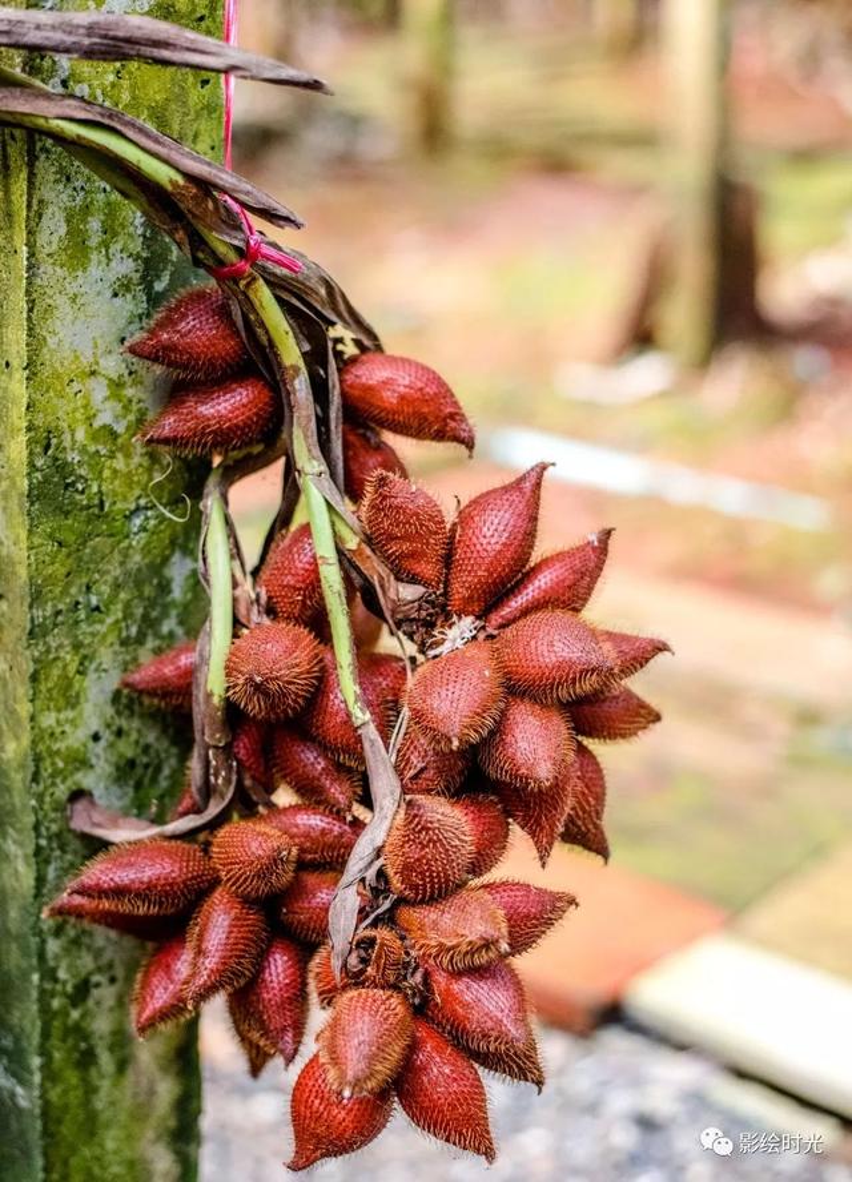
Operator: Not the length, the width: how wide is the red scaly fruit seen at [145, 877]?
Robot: 2.9 cm
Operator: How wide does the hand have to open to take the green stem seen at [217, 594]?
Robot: 0.7 cm
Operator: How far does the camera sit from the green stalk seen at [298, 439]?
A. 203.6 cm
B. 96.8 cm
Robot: B
